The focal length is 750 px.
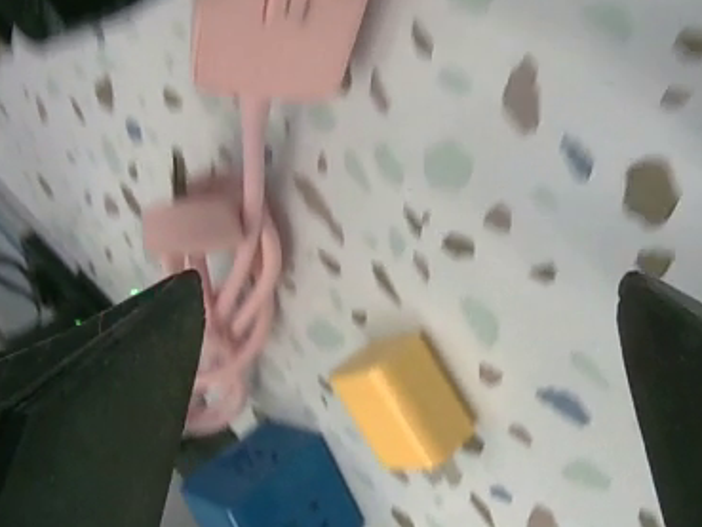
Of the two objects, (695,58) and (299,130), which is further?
(299,130)

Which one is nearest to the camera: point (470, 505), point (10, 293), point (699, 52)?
point (699, 52)

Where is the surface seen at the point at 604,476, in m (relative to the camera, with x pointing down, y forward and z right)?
(0.069, 0.242, 0.082)

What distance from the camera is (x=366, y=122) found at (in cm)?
24.2

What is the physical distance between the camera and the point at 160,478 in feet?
0.420

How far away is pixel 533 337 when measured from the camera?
0.234 metres

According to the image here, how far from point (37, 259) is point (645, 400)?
54.0cm

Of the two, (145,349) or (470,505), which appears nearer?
(145,349)

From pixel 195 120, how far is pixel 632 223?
0.205 metres

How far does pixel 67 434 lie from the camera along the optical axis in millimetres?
95

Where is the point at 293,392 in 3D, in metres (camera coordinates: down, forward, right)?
(0.065, 0.389, -0.028)

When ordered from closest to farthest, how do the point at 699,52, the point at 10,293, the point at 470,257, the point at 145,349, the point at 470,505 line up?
the point at 145,349, the point at 699,52, the point at 470,257, the point at 470,505, the point at 10,293

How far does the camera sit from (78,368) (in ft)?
0.328

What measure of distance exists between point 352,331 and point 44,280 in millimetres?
366

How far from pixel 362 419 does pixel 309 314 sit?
6.5 cm

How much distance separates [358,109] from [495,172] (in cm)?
5.5

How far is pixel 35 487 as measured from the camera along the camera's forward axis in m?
0.089

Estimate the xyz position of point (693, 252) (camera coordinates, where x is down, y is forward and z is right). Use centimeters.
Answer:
(-0.3, 17.5, 8.3)

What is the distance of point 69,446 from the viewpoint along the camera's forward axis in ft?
0.315

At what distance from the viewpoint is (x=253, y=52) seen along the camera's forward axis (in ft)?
0.664

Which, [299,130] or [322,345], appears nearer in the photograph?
[299,130]

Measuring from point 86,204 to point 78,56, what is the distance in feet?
0.407

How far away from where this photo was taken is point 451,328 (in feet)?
0.863
